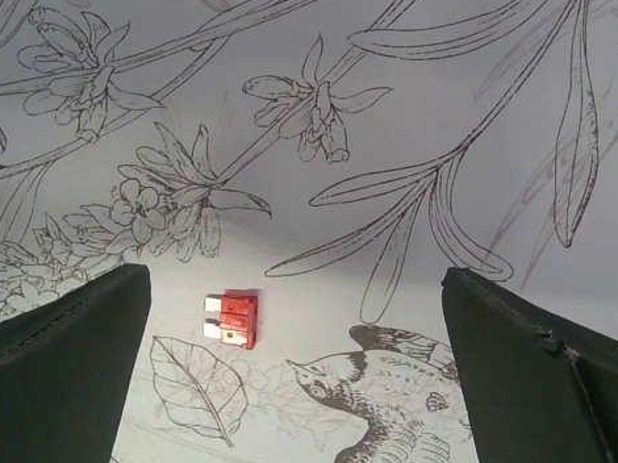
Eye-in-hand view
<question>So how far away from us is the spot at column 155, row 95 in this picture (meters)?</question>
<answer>approximately 0.169 m</answer>
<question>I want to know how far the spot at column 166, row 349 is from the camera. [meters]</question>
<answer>approximately 0.190 m</answer>
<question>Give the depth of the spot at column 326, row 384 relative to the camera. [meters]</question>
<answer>approximately 0.187 m</answer>
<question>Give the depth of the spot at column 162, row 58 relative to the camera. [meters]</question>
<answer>approximately 0.166 m</answer>
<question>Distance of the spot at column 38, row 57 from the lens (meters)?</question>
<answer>approximately 0.170 m</answer>
